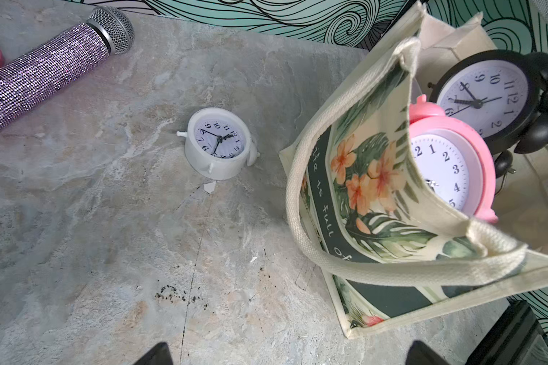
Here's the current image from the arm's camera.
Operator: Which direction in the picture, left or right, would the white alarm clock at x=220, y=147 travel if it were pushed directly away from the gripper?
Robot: left
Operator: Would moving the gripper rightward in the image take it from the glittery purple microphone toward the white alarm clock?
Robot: yes
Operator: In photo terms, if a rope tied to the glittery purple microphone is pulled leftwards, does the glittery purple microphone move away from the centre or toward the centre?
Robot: away from the centre
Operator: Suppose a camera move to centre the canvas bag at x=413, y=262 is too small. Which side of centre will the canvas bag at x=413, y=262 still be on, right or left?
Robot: right
